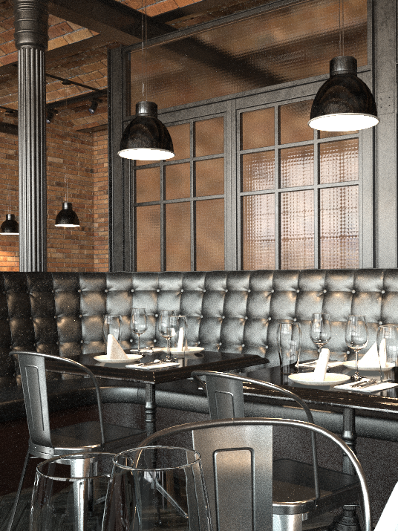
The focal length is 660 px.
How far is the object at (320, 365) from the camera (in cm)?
248.1
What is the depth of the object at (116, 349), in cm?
316.6
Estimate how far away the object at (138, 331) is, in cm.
337.0
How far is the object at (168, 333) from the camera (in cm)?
314.5
